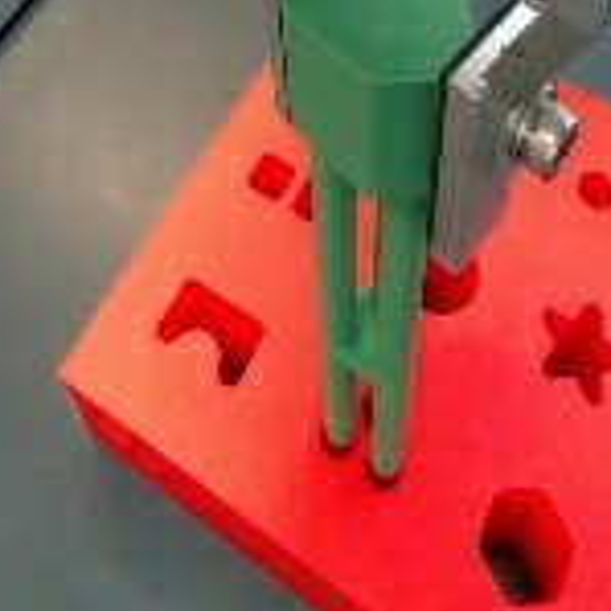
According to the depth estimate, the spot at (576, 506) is 9.2 inches from the camera.
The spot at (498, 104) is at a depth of 4.2 inches.
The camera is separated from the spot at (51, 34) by 16.6 inches.
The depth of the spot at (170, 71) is 15.9 inches.
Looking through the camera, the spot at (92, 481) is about 11.8 inches away.
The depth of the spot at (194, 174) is 12.1 inches.
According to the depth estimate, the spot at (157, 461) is 10.4 inches from the camera.
